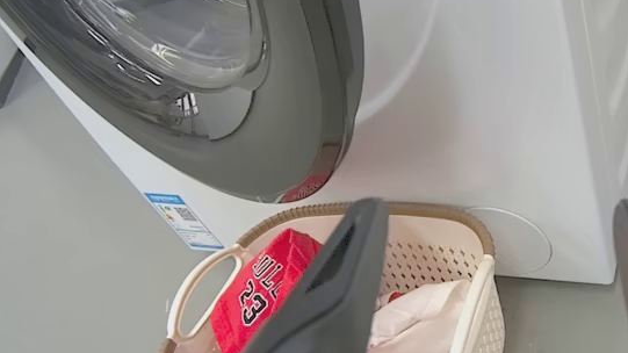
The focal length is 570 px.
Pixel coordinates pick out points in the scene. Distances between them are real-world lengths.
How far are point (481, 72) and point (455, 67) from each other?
2.1 cm

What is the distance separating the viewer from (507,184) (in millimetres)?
508

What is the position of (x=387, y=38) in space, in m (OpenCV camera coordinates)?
(0.059, -0.115, 0.477)

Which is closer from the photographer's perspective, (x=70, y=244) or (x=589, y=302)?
(x=589, y=302)

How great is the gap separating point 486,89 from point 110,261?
0.758 meters

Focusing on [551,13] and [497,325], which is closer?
[551,13]

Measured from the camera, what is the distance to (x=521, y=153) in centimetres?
47.3

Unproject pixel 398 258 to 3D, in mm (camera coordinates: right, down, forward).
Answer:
(90, 89, 626)

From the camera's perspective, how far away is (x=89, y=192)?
1230mm

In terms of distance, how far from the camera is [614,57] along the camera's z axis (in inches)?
19.87

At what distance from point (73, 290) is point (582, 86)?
0.854 meters

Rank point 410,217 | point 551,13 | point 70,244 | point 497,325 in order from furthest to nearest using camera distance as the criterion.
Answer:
1. point 70,244
2. point 410,217
3. point 497,325
4. point 551,13

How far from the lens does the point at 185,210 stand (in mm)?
832

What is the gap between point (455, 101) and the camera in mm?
468

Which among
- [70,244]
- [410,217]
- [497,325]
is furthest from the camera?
[70,244]

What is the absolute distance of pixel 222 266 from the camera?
0.662 meters

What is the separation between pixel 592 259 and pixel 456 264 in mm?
137

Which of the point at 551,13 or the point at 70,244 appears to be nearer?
the point at 551,13

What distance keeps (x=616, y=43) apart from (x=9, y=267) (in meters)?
1.047

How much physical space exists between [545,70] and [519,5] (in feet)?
0.187

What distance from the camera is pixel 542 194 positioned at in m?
0.496

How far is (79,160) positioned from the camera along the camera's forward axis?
4.403 ft

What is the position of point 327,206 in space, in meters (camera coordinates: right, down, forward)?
(0.016, 0.031, 0.638)
